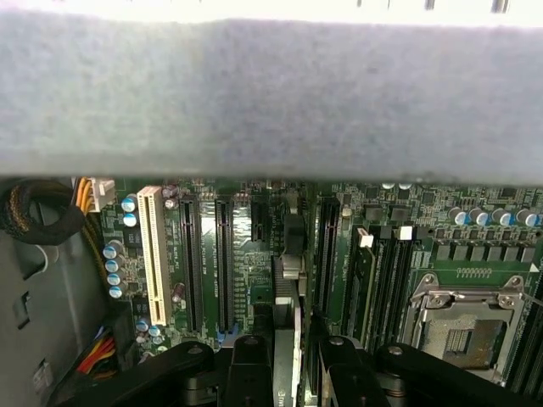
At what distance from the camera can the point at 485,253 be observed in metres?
0.20

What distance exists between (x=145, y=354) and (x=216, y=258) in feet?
0.30

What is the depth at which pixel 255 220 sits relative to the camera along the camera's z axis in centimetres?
19.4

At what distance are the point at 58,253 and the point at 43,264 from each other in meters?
0.01

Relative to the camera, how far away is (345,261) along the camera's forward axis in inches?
8.11

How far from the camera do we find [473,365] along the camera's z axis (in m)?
0.23

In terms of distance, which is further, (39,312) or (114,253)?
(114,253)

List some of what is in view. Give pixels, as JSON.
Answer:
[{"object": "gpu", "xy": [287, 314]}, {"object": "broad blurred grey band", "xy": [271, 93]}]

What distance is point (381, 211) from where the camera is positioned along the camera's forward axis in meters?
0.19

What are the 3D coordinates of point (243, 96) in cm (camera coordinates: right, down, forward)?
(-0.3, -1.1, 3.3)

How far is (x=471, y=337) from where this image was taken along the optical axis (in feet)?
0.73

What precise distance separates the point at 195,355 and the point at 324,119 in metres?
0.09

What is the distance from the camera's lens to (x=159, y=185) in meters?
0.19

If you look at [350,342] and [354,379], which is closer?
[354,379]

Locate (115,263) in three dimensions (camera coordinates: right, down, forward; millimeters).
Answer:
(-93, 33, 199)

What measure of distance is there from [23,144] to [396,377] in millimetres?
100

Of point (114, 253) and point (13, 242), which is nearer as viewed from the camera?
point (13, 242)

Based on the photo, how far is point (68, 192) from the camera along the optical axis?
0.16 meters
